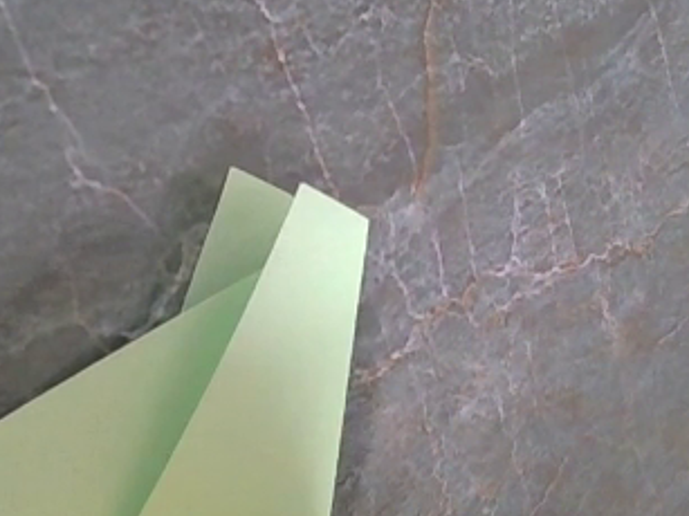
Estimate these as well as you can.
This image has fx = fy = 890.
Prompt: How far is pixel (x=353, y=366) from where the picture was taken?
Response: 10 centimeters

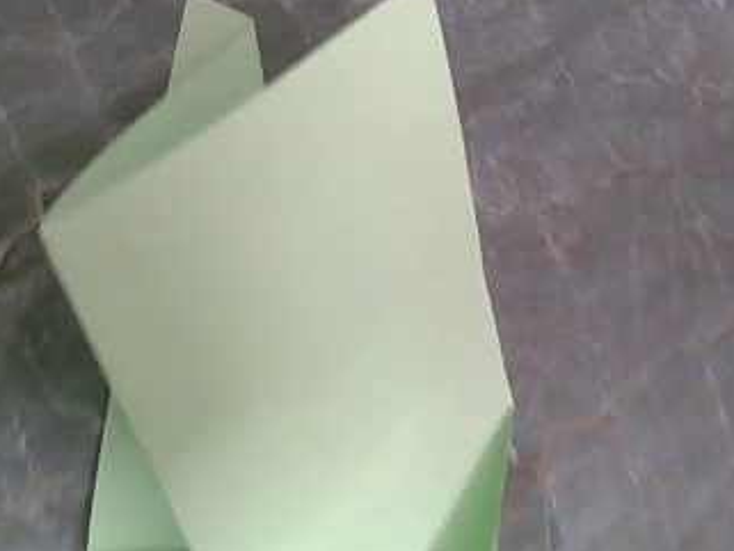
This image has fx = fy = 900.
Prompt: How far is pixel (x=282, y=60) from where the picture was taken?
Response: 17 centimeters

